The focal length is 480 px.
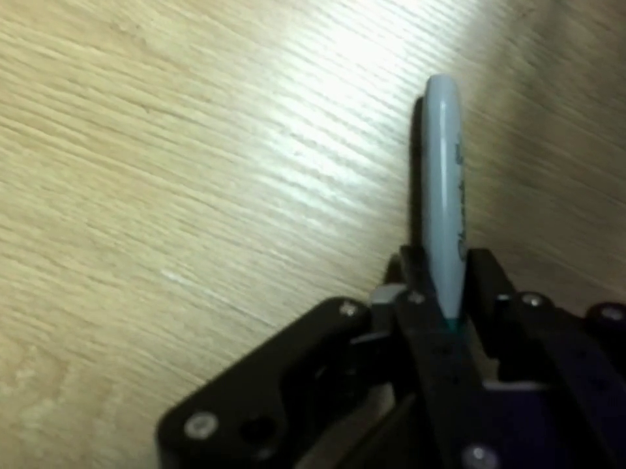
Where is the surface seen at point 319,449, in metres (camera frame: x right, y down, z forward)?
(0.002, 0.077, 0.171)

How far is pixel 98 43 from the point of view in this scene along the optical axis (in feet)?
0.584

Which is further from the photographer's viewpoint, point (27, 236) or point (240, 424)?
point (27, 236)

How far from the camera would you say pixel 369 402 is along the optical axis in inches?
6.86

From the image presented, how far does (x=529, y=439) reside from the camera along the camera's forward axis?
0.080m

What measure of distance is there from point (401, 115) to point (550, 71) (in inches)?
2.69

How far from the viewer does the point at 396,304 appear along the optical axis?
4.87 inches

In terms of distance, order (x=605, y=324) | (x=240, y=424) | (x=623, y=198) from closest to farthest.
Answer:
(x=240, y=424), (x=605, y=324), (x=623, y=198)

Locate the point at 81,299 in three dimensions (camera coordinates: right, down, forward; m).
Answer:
(-0.079, 0.023, 0.171)

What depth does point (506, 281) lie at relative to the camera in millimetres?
137

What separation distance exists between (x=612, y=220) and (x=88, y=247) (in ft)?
0.666

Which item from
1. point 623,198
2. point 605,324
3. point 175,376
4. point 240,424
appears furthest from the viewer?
point 623,198

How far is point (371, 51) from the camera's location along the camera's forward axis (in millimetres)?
187

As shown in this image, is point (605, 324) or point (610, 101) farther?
point (610, 101)

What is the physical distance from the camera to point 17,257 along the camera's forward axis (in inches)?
6.71

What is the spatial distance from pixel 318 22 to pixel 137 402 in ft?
0.506

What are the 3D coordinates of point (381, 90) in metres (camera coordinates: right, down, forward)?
(0.027, -0.057, 0.186)

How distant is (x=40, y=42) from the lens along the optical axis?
176 mm

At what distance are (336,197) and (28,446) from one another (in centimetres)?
13.4

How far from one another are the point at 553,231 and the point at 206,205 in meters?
0.137

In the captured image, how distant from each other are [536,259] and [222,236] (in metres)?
0.123

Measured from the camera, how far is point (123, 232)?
6.84 inches
